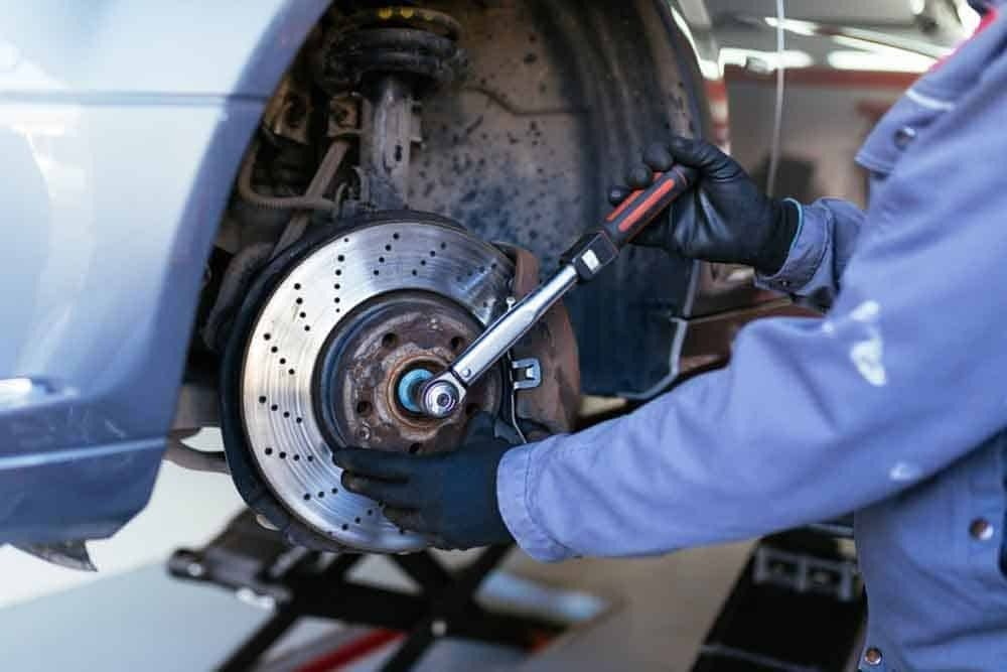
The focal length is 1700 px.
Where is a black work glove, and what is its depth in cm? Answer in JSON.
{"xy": [714, 209], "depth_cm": 164.5}
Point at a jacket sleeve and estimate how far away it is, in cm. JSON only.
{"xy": [819, 251], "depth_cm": 168.5}
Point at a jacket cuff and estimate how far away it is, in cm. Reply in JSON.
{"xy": [524, 503], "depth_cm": 142.9}
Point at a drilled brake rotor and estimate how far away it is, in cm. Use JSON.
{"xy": [362, 364], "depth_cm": 154.6}
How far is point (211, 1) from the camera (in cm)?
134.5
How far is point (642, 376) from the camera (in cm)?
189.1
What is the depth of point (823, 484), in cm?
129.8
